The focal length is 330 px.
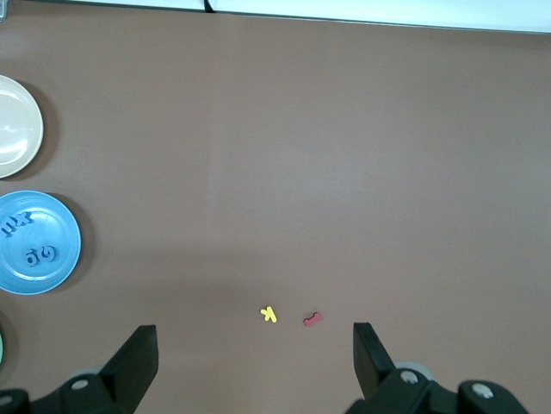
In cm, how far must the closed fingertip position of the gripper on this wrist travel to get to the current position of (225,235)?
50.4

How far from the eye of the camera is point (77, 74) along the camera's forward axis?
651mm

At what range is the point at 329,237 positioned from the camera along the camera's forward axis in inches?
26.16

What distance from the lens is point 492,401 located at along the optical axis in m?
0.090

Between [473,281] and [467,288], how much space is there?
1.8 cm

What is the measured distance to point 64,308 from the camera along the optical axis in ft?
2.139

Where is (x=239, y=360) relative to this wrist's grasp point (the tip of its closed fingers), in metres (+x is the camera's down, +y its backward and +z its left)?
(0.242, -0.496, 0.064)

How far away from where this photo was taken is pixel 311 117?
2.175 ft

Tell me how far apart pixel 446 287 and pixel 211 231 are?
19.14 inches

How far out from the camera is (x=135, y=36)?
65.4cm

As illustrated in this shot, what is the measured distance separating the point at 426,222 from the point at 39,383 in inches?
32.77

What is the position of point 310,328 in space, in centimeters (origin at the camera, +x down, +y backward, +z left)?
(23.9, -66.3, -6.5)

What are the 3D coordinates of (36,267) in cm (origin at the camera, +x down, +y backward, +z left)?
(11.6, -64.3, 47.0)

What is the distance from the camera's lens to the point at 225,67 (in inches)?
25.93

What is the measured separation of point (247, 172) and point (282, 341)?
0.345m

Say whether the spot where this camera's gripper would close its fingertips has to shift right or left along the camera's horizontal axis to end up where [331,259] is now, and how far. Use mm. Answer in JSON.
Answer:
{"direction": "right", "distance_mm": 119}

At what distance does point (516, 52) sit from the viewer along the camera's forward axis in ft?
2.197

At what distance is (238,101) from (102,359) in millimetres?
577

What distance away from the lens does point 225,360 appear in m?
0.660

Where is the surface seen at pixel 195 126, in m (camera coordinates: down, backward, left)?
(-0.162, -0.657, 0.161)

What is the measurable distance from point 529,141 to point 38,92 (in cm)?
98.9

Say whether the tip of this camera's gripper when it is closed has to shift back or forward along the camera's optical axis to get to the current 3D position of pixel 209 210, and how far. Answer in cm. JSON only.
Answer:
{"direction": "forward", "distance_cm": 49.4}
